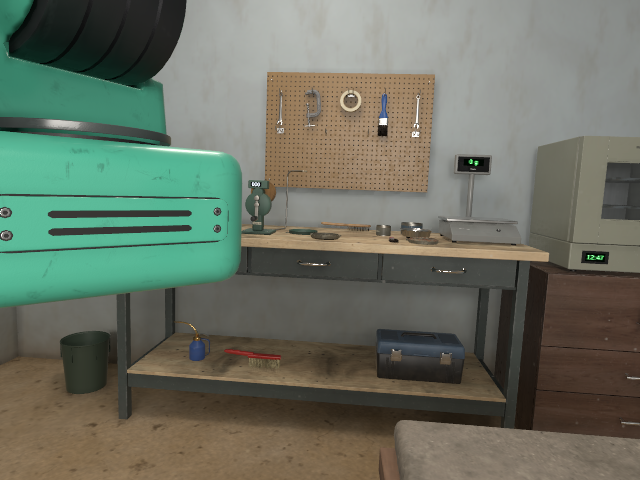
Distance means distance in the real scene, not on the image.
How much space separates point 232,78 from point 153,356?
1.543m

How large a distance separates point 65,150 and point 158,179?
4.3 cm

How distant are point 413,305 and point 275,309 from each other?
0.796m

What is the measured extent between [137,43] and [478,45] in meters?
2.385

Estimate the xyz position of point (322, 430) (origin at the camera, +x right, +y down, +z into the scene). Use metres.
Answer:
(0.012, 0.889, 2.020)

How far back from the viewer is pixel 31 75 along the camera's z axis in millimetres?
255

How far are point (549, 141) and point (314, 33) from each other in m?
1.381

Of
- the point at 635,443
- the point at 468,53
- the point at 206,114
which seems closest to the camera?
the point at 635,443

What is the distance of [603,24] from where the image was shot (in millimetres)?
2208

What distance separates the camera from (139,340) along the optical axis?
8.650ft

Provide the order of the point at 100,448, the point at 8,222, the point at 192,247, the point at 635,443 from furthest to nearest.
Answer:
the point at 100,448, the point at 635,443, the point at 192,247, the point at 8,222

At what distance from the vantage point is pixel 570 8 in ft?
7.262

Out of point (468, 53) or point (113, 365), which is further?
point (113, 365)

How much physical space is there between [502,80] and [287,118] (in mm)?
1157

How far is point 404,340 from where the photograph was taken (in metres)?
2.036

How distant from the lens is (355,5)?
2305 mm

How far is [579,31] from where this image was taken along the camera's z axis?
2.222m

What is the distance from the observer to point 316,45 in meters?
2.346

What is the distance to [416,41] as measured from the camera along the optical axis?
7.540ft

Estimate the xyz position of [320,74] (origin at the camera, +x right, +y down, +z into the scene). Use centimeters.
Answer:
(0.3, -89.4, 233.9)

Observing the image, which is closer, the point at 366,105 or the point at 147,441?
the point at 147,441

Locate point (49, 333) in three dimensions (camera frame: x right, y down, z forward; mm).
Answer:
(-1677, 580, 2685)

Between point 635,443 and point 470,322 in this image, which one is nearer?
point 635,443
